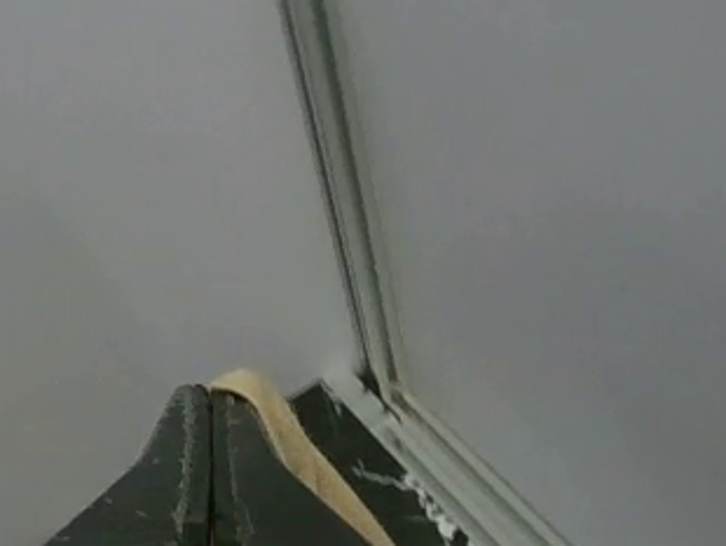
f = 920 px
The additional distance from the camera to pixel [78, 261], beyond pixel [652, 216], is 163 mm.
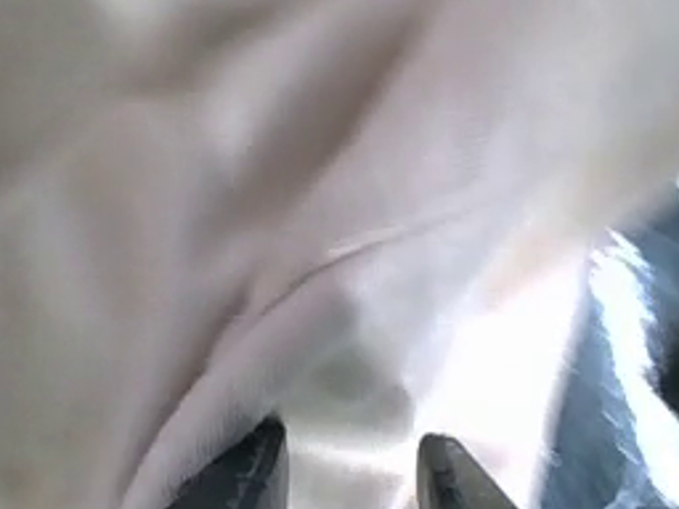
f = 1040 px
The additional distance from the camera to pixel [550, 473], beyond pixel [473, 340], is 46 mm.
